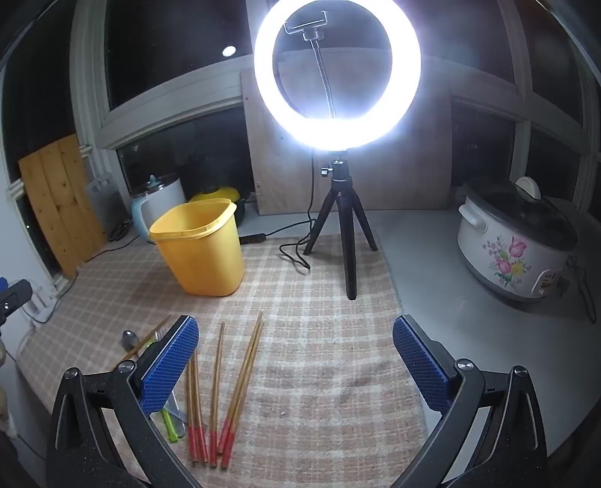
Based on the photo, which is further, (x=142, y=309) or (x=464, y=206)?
(x=142, y=309)

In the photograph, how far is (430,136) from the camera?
47.5cm

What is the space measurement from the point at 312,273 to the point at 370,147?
349 mm

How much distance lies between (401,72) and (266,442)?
0.428m

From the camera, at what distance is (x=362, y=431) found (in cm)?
18.5

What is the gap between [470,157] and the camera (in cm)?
54.3

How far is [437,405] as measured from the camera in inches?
2.25

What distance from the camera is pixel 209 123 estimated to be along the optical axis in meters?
0.608

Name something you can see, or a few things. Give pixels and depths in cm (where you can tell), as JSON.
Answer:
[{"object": "floral slow cooker", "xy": [514, 248]}, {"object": "tripod", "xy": [343, 222], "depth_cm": 33.6}, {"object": "lit ring light", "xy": [337, 71]}]

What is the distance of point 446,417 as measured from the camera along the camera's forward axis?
41mm

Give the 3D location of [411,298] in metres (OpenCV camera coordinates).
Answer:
(0.184, 0.079, 0.333)

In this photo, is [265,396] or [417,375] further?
[265,396]

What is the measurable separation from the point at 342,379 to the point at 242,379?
0.408ft

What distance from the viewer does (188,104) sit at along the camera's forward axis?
1.693 feet

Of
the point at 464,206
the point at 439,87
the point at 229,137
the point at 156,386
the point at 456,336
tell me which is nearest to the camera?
the point at 156,386

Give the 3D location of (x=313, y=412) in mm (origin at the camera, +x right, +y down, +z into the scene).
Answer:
(19, 183, 213)

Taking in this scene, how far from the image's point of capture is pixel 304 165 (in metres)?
0.561

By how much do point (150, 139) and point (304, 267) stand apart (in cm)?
71.6
